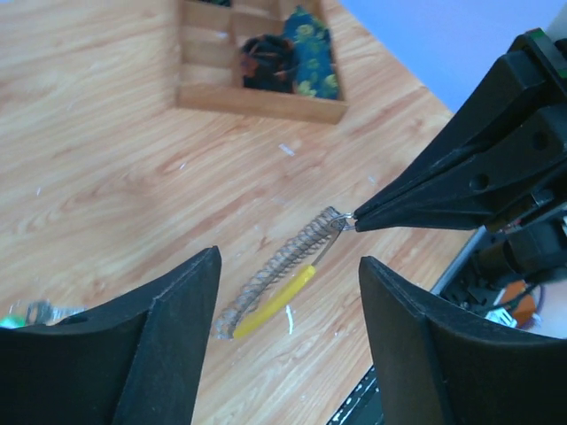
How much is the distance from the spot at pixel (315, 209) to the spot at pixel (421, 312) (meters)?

0.416 meters.

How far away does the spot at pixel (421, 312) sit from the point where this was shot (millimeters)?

82 millimeters.

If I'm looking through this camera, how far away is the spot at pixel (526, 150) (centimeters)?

15.0 centimeters.

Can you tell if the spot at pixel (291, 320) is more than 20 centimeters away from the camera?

Yep.

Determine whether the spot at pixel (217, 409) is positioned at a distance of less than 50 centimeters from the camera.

Yep.

